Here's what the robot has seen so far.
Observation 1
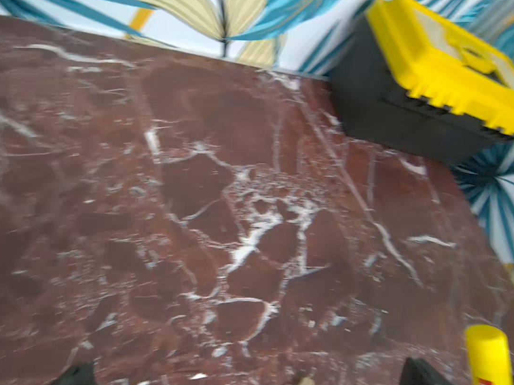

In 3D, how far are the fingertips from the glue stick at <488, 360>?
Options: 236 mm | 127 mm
236 mm
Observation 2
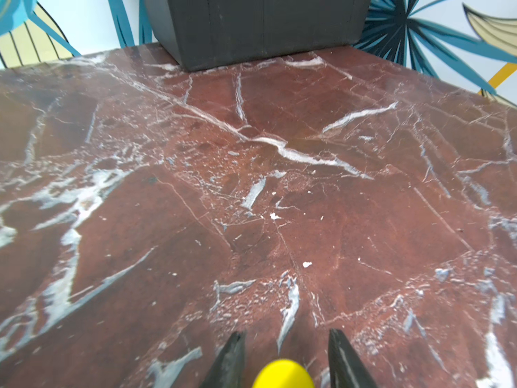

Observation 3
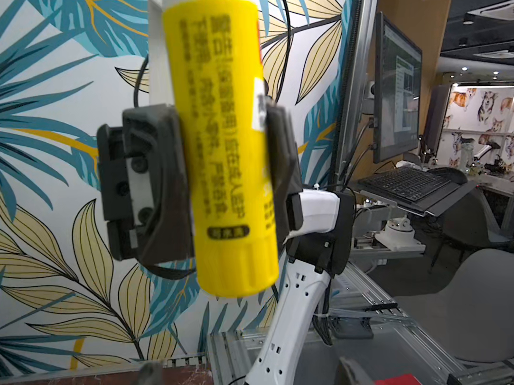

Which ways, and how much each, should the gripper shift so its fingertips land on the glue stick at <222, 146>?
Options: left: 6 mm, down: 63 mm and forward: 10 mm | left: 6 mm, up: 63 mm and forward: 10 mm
left: 6 mm, up: 63 mm and forward: 10 mm
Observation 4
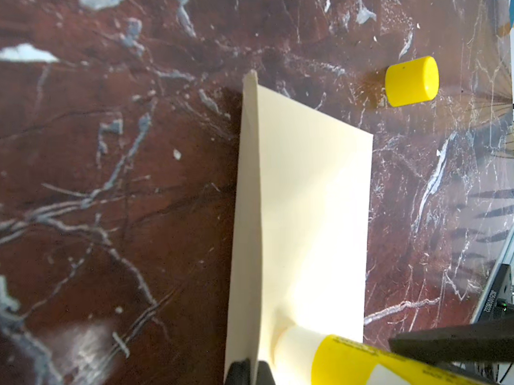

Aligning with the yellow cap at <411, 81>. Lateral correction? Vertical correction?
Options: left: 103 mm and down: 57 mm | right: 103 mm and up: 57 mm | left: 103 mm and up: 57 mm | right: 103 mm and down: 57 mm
right: 103 mm and up: 57 mm
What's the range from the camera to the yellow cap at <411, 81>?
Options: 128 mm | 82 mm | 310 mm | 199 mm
199 mm
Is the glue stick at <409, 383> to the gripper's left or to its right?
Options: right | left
right
